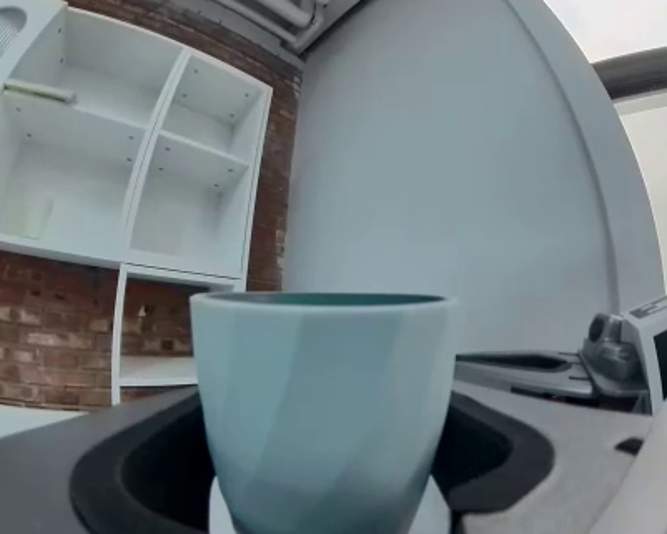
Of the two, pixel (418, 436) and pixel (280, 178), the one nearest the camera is pixel (418, 436).
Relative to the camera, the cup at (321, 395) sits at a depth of 5 cm.
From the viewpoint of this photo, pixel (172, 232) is 70 cm away.
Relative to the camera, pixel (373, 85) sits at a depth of 83 cm.
